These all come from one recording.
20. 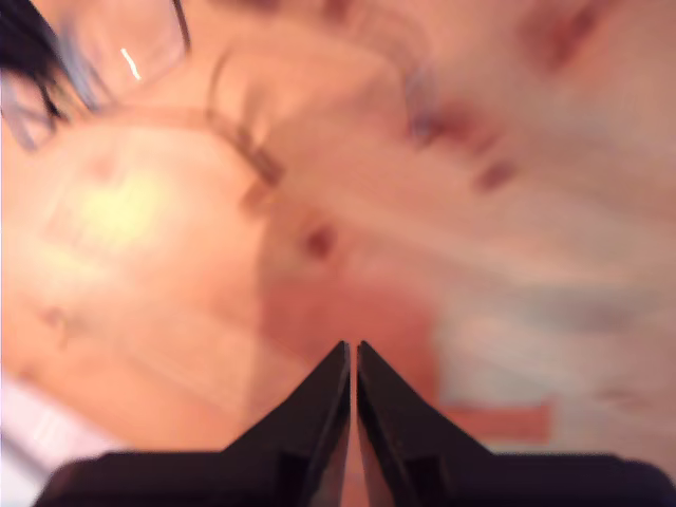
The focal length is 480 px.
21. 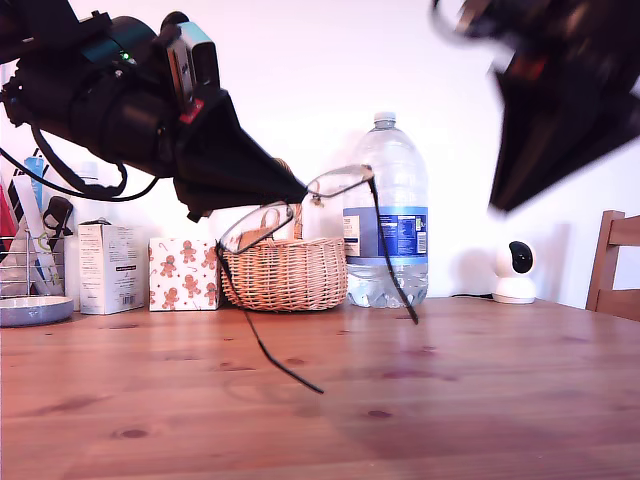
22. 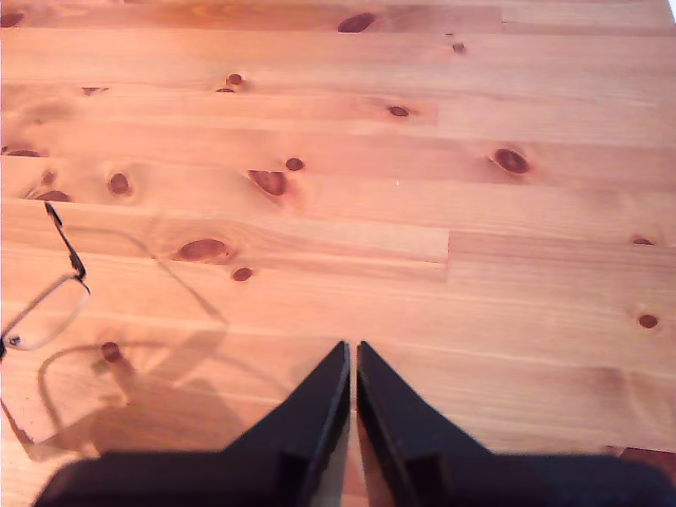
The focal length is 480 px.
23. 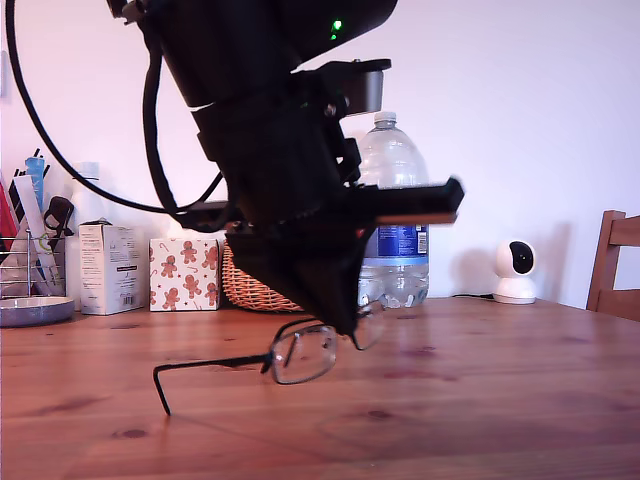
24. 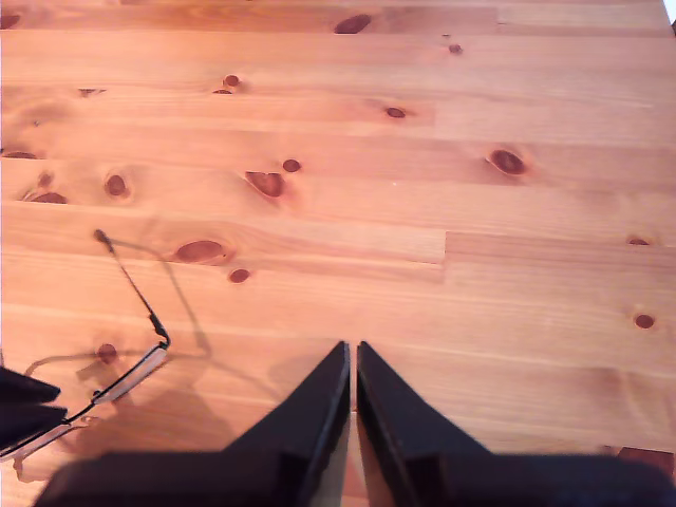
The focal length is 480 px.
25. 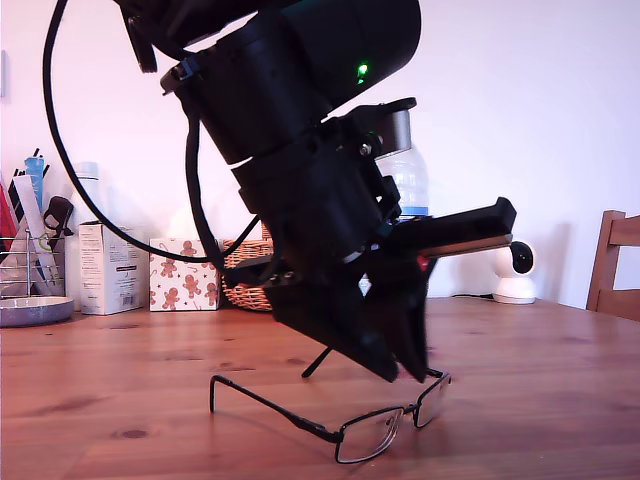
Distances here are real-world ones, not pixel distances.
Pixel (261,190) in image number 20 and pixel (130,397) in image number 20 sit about 0.148 m from each other.
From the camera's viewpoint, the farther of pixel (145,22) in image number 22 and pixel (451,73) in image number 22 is pixel (145,22) in image number 22.
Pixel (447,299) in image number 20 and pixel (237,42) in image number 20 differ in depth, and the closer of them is pixel (447,299) in image number 20.
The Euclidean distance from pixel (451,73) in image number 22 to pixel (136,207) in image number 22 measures 0.312 m.
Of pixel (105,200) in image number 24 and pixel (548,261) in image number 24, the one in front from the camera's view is pixel (548,261) in image number 24.
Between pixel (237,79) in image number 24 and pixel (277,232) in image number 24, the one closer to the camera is pixel (277,232) in image number 24.
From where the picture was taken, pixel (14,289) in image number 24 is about 0.367 m away.
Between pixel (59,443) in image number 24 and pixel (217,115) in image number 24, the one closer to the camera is pixel (59,443) in image number 24.
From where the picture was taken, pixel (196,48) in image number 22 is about 0.510 m away.
